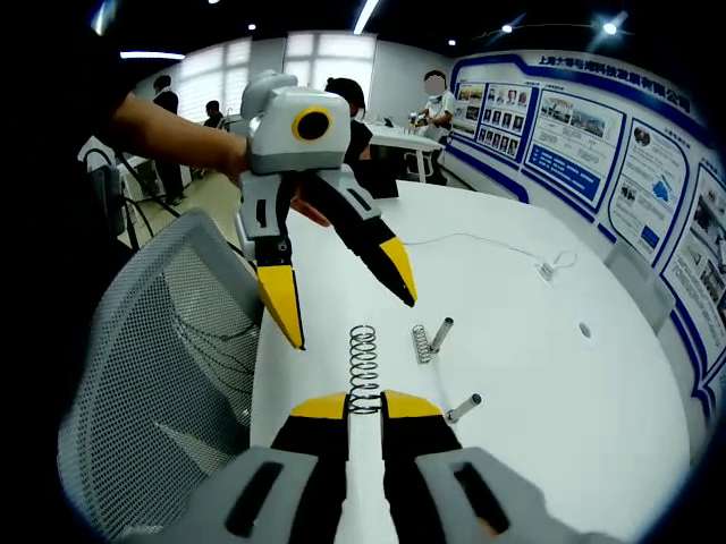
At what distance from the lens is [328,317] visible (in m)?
0.32

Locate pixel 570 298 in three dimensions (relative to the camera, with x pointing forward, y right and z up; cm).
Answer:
(41.3, 47.9, -4.2)

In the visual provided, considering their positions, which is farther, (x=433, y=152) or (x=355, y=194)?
(x=433, y=152)

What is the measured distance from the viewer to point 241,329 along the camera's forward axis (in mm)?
297

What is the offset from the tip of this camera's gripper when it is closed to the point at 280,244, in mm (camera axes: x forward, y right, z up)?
(14, -57, 84)

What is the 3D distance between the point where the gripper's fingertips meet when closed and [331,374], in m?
0.14

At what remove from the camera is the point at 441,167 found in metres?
4.27

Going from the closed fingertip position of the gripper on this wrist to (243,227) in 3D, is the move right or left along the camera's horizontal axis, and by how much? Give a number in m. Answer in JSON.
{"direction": "left", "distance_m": 0.082}

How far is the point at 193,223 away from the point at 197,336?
0.430 ft

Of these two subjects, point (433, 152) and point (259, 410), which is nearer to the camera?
point (259, 410)

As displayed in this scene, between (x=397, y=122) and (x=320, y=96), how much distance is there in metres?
4.70

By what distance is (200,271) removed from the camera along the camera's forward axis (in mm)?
238

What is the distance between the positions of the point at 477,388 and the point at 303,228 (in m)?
0.43

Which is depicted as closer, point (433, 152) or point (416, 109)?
point (433, 152)

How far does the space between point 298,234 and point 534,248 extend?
62.7 centimetres

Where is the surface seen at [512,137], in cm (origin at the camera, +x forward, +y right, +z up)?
(222.5, 184.8, 182.8)

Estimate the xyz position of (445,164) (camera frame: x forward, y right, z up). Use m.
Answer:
(4.111, 1.528, 2.272)

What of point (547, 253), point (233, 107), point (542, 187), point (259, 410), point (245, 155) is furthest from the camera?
point (233, 107)

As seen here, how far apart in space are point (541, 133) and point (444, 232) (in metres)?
2.62

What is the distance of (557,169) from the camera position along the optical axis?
1674mm

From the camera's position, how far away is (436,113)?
2113 millimetres

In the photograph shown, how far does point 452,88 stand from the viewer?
3243 mm

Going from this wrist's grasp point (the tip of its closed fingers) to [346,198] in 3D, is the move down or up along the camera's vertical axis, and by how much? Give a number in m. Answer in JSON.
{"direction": "up", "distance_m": 0.123}

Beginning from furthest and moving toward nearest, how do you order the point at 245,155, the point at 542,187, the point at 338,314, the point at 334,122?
the point at 542,187 > the point at 338,314 > the point at 245,155 > the point at 334,122

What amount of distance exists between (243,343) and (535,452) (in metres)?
0.41

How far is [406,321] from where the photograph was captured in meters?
0.33

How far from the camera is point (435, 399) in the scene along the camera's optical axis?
0.24m
